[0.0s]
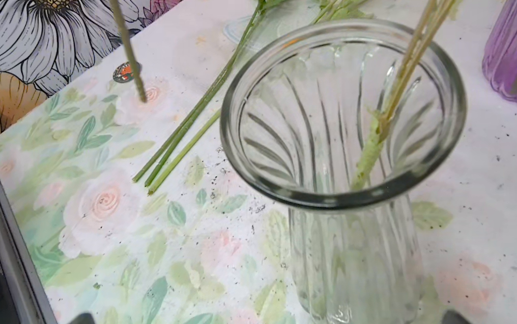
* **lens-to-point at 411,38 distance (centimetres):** 13.9
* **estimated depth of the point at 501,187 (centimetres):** 31.5
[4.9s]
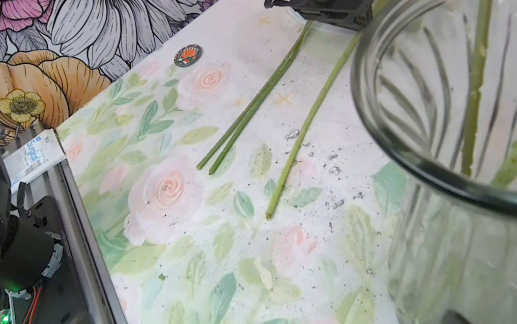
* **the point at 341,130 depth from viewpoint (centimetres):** 37.3
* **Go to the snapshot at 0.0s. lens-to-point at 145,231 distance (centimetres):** 39.9
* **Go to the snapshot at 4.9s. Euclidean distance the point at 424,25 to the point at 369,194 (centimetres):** 21.6
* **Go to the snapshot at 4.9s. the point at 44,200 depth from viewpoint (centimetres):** 48.3
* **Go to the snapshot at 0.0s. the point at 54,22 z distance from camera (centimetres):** 61.8
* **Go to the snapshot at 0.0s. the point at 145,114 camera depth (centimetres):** 51.5
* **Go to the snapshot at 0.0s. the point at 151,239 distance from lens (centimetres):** 39.1
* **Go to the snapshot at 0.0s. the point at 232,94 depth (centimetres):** 15.6
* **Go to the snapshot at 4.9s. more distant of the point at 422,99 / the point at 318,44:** point at 318,44
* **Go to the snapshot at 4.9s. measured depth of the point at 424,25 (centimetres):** 12.3
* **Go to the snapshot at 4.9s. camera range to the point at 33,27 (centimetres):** 55.6
